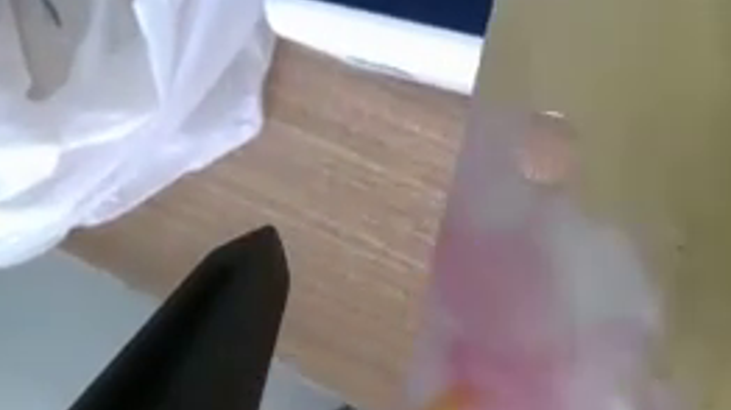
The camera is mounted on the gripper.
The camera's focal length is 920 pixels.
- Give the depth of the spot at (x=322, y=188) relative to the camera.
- 34.1 cm
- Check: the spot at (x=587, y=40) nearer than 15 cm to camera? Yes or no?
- Yes
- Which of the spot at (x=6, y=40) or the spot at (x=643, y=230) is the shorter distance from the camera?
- The spot at (x=643, y=230)
